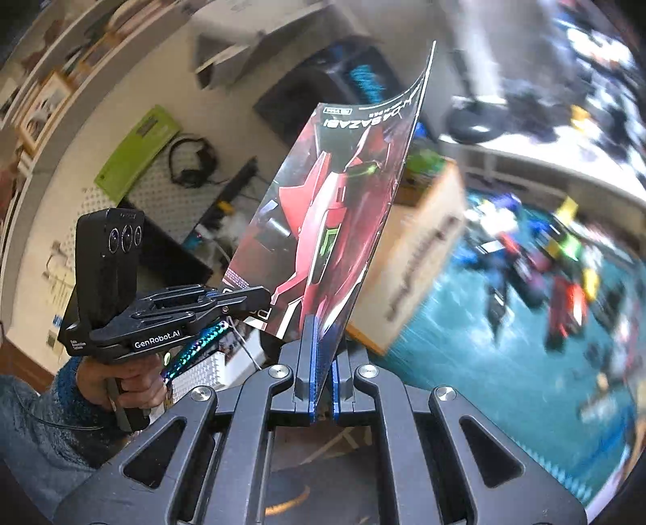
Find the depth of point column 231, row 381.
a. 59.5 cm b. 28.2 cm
a. 59.5 cm
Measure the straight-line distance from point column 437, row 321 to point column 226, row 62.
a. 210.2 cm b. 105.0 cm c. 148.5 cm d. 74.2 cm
d. 74.2 cm
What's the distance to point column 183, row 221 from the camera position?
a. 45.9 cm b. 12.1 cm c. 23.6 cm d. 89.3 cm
d. 89.3 cm
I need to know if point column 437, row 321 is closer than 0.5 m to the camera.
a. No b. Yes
b. Yes
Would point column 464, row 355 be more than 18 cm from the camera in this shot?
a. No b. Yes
b. Yes
